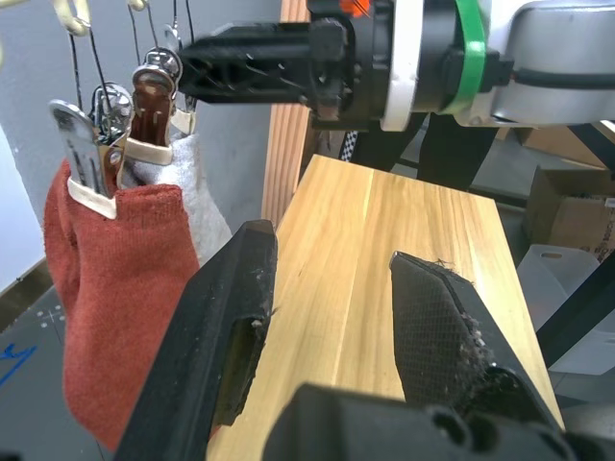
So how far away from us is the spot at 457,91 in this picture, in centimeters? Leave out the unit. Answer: 15.7
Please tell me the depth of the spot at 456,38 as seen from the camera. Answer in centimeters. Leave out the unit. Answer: 14.7
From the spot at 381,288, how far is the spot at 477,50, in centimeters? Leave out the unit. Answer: 25.1
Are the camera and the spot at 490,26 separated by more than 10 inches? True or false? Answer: False
